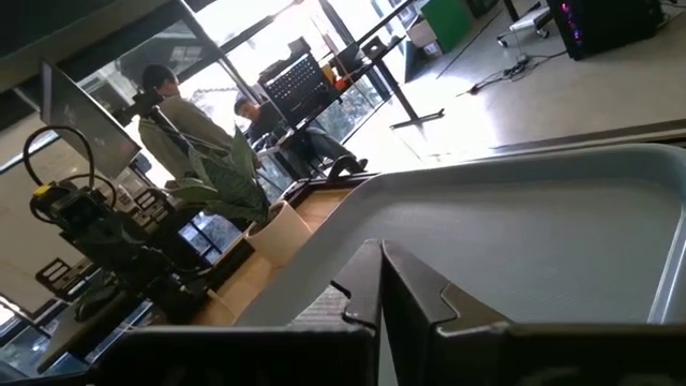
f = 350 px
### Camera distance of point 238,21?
~3490 millimeters.

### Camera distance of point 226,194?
~542 millimeters.

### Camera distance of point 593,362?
~35 millimeters.

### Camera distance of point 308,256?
~539 millimeters.

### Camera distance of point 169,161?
~1266 millimeters.

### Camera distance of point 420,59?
~4597 millimeters.

